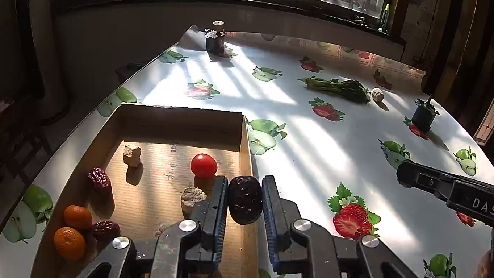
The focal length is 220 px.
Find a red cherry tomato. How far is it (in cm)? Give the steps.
Location: (202, 165)
Edges: (190, 165), (217, 165)
Span in the image = 217 - 190 = 27 px
True span ≈ 3.2 cm
Distance from the camera = focal length * true span / span in the image = 220 * 3.2 / 27 = 26.1 cm
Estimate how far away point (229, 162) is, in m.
0.298
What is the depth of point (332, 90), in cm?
51.4
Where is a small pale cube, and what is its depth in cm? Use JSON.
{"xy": [132, 152], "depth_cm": 25.3}
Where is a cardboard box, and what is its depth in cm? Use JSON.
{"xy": [170, 136], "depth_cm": 32.0}
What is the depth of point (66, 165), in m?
0.227
